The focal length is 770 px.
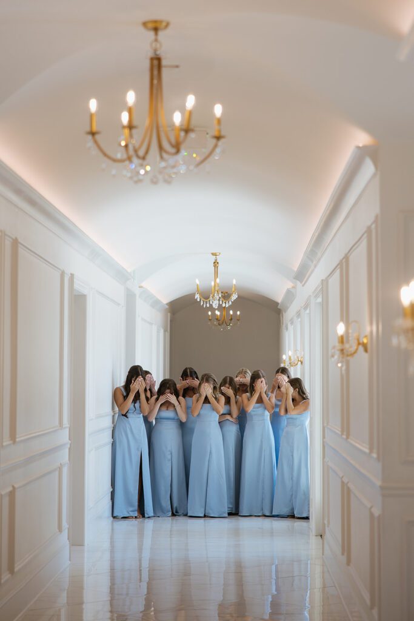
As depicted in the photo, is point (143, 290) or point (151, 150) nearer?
point (151, 150)

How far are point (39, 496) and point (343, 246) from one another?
3021 millimetres

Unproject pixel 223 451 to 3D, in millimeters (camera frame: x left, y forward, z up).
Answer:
(-223, 10070, -1848)

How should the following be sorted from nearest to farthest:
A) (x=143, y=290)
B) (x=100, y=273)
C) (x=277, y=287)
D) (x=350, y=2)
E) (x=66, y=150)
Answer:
(x=350, y=2)
(x=66, y=150)
(x=100, y=273)
(x=143, y=290)
(x=277, y=287)

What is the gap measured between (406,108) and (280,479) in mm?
6272

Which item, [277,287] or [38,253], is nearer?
[38,253]

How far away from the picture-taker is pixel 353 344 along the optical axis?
5105 millimetres

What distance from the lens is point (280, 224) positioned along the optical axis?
8266 mm

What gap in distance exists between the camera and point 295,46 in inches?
153

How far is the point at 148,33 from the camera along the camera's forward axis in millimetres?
3973

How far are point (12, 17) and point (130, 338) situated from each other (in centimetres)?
791

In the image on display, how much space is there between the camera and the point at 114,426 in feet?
31.8

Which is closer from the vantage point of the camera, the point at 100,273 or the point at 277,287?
the point at 100,273

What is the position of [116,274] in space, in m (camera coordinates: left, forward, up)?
(1.14, 9.66, 0.45)

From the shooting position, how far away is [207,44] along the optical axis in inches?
163

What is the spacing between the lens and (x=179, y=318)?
19.8 meters

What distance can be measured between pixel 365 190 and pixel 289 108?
704mm

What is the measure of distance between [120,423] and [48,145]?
4.96 metres

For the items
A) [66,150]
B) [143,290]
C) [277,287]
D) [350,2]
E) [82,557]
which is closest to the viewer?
[350,2]

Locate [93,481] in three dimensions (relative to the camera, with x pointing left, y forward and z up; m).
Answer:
(1.22, 8.30, -1.85)

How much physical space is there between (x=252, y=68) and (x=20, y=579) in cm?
370

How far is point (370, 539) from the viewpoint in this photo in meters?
4.63

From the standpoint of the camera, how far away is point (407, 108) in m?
4.04
